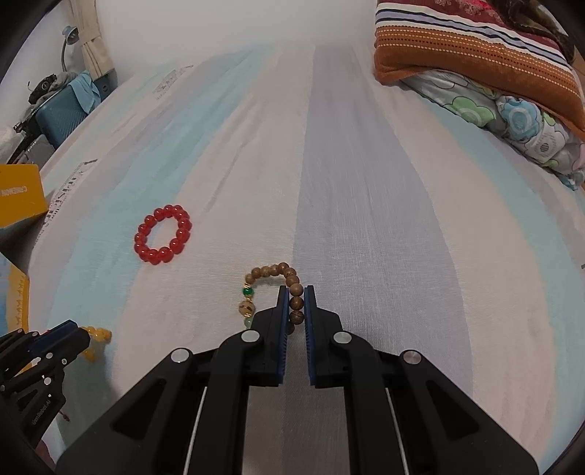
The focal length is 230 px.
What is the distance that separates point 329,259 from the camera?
18.3cm

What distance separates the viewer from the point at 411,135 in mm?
318

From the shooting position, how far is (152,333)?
144 mm

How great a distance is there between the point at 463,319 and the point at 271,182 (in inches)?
9.21

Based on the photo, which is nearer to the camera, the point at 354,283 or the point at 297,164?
the point at 354,283

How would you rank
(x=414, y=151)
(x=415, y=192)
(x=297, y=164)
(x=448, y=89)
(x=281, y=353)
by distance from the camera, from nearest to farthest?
(x=281, y=353), (x=415, y=192), (x=297, y=164), (x=414, y=151), (x=448, y=89)

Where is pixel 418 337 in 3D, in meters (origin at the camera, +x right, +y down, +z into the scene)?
(0.090, 0.075, 0.141)

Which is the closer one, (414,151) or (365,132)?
(414,151)

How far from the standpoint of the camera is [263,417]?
4.45 inches

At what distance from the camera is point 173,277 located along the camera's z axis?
17.5cm

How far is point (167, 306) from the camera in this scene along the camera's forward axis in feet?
0.52

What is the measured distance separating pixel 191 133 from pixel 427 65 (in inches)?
22.92

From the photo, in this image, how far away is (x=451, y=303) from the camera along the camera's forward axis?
153 mm

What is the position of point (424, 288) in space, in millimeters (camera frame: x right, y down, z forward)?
(104, 42, 164)

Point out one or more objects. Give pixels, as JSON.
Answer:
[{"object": "red bracelet", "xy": [162, 234]}, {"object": "blue case", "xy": [58, 113]}, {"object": "brown wooden bead bracelet", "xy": [292, 289]}]

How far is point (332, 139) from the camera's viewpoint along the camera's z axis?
29.9 cm

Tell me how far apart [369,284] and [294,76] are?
567 millimetres

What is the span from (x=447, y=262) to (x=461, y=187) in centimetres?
13.7
